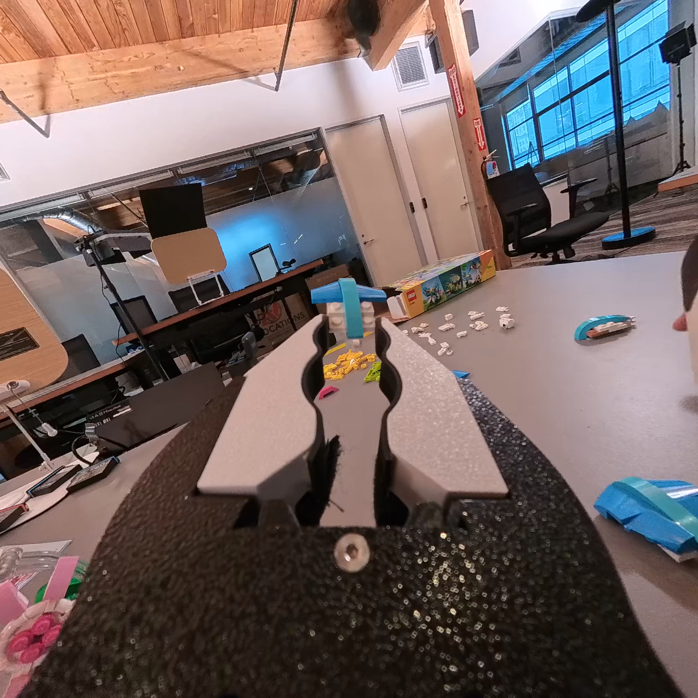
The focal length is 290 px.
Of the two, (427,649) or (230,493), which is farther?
(230,493)

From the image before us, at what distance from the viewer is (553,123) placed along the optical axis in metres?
4.674

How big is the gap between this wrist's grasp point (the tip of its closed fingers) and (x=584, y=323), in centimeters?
29.6

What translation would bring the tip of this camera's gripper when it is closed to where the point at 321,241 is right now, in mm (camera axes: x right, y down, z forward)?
(-388, -1481, 3928)

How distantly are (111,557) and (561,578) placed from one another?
7.9cm

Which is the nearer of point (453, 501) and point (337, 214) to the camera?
point (453, 501)

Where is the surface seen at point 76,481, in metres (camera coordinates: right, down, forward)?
(-0.390, 0.190, 0.419)

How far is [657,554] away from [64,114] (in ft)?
15.296

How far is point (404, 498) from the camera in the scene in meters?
0.073

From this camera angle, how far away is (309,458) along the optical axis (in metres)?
0.070

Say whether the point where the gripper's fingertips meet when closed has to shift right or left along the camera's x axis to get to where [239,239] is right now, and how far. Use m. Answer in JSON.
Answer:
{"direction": "left", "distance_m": 1.381}

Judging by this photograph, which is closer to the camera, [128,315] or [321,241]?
[128,315]

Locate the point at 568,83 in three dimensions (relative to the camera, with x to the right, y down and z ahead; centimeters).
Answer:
(327.1, -395.4, 436.6)

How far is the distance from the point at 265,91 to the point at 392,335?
464.2 cm

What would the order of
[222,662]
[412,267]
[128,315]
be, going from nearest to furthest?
1. [222,662]
2. [128,315]
3. [412,267]

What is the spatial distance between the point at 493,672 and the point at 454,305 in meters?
0.593

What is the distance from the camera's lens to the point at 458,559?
4.9cm

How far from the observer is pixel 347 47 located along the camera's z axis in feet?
11.960

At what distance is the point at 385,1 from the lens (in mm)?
3248

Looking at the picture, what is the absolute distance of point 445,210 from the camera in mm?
4715

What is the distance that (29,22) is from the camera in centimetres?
239.1

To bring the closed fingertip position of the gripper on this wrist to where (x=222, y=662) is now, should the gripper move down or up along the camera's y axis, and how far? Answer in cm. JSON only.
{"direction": "down", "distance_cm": 5.7}

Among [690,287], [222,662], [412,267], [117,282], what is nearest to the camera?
[222,662]

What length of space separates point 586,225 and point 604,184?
3.589 metres

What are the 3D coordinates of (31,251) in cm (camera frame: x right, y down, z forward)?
(-332.9, -101.8, 306.6)

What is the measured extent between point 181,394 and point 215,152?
3842 mm

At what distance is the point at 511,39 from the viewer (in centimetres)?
361.4
